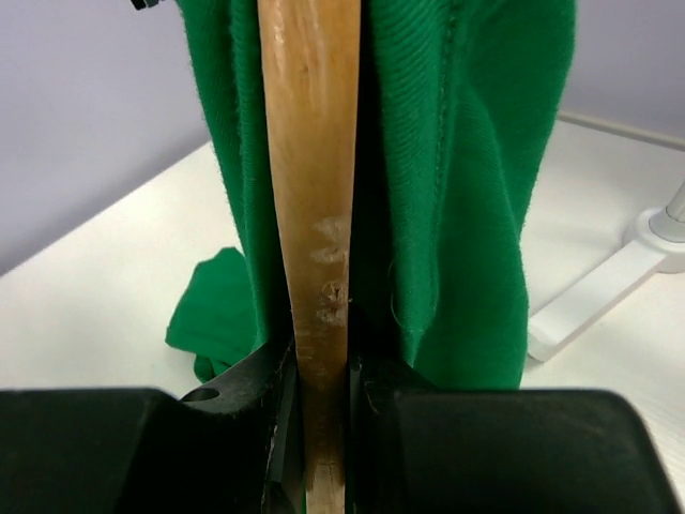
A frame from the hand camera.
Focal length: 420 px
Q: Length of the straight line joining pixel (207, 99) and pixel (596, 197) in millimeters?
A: About 461 millimetres, straight-line.
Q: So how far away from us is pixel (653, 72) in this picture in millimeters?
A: Close to 481 millimetres.
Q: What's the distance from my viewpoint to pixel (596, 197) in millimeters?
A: Approximately 444 millimetres.
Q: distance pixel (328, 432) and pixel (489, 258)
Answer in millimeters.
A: That's roughly 69 millimetres.
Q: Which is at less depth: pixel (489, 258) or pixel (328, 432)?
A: It's pixel (328, 432).
